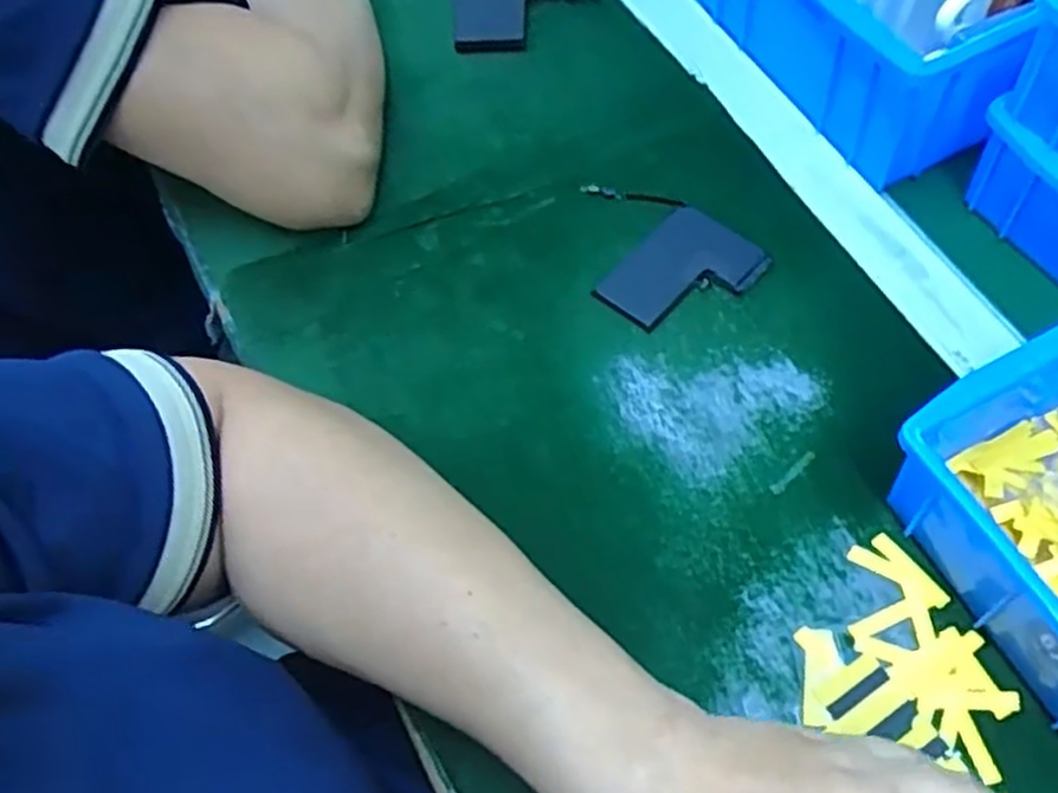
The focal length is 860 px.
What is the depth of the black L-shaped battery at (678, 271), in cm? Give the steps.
Endpoints: (632, 322), (730, 229)
Actual span ~ 6.9 cm
Apparent span = sqrt((730 - 632)**2 + (322 - 229)**2) = 135 px
Depth = focal length * actual span / apparent span = 860 * 6.9 / 135 = 44.0 cm
